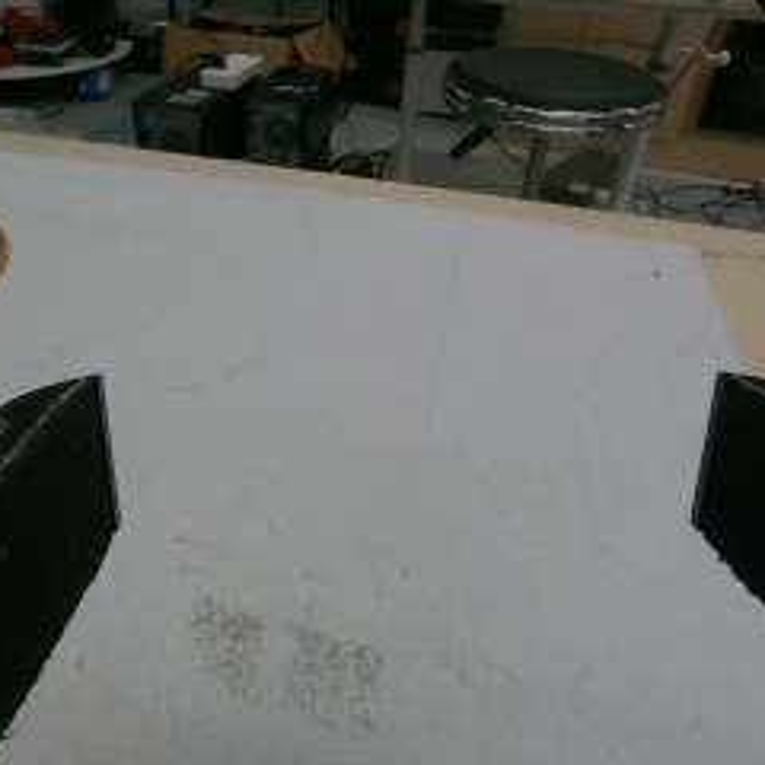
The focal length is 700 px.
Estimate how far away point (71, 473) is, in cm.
8.6
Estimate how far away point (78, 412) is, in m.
0.089
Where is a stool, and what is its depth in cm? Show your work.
Pixel: (543, 90)
Opposite edges: (456, 109), (645, 137)
Size in the image = √((645 - 456)² + (137 - 109)²) = 191 px
True size ≈ 26.1 cm
Distance from the camera = focal length · true size / size in the image = 700 · 26.1 / 191 = 95.7 cm
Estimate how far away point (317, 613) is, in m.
0.184
